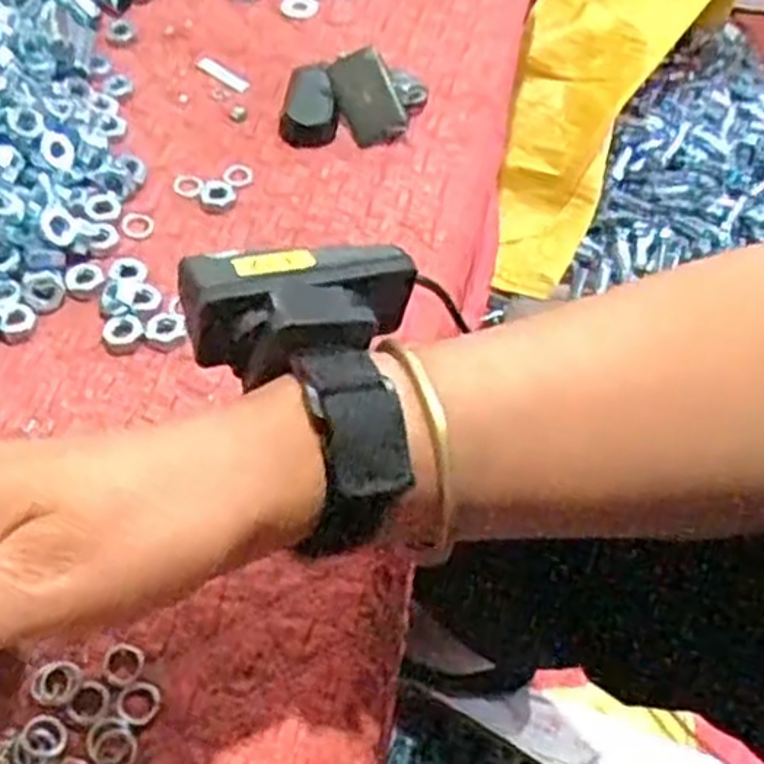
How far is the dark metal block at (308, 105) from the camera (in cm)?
49.4
